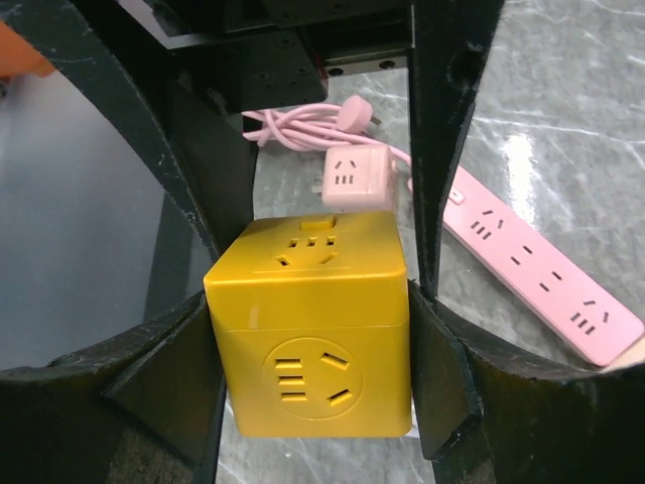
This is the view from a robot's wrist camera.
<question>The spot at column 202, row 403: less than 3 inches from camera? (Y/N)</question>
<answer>N</answer>
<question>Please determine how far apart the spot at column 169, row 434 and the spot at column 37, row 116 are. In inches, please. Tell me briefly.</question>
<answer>roughly 28.4 inches</answer>
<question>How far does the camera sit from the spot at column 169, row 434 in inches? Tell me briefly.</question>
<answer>3.6 inches or so.</answer>
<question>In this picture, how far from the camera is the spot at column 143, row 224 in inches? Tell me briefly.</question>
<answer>It's roughly 19.1 inches from the lens.</answer>
